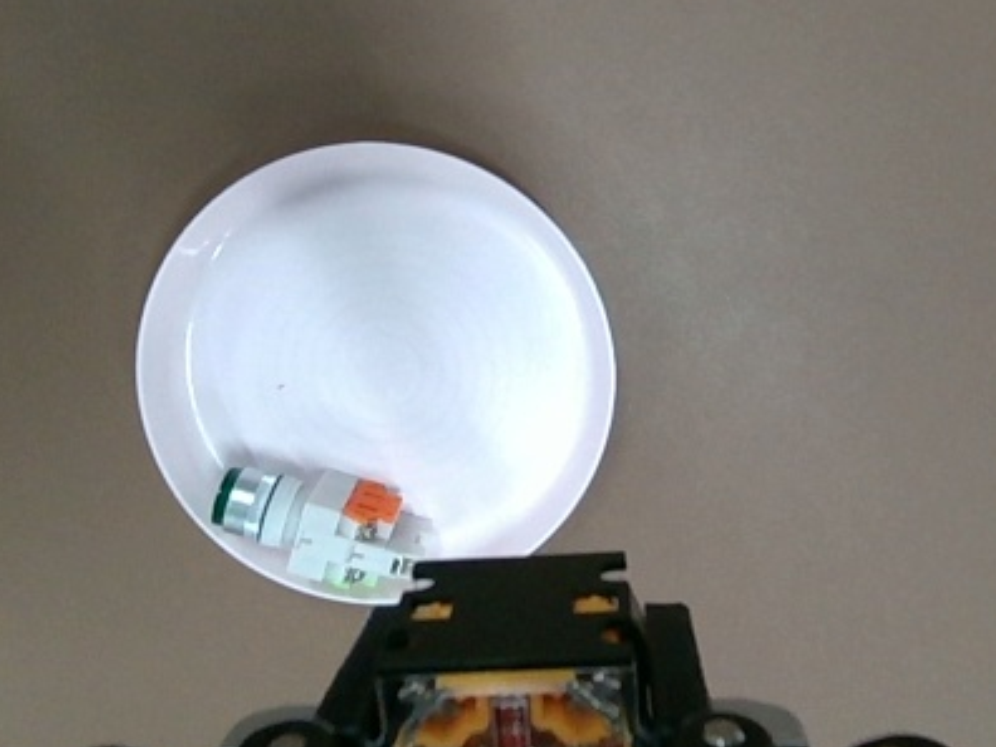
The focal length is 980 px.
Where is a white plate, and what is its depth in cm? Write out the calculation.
Pixel: (370, 310)
Endpoints: (147, 426), (600, 301)
Span in the image = sqrt((600 - 147)^2 + (426 - 301)^2) = 470 px
True span ≈ 18.5 cm
Depth = focal length * true span / span in the image = 980 * 18.5 / 470 = 38.6 cm
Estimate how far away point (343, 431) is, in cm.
39.5
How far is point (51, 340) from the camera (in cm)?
38.5
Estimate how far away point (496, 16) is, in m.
0.374
